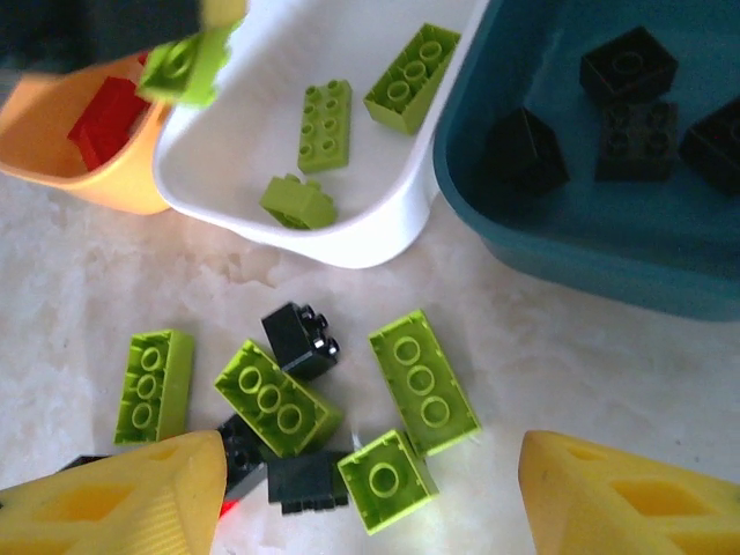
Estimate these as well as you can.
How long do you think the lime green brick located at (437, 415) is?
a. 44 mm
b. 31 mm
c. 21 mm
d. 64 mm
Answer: d
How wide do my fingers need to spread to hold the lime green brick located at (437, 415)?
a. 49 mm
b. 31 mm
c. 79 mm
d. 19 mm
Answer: b
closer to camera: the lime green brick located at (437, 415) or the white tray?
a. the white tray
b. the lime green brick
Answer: b
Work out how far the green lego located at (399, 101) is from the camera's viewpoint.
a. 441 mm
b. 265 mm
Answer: b
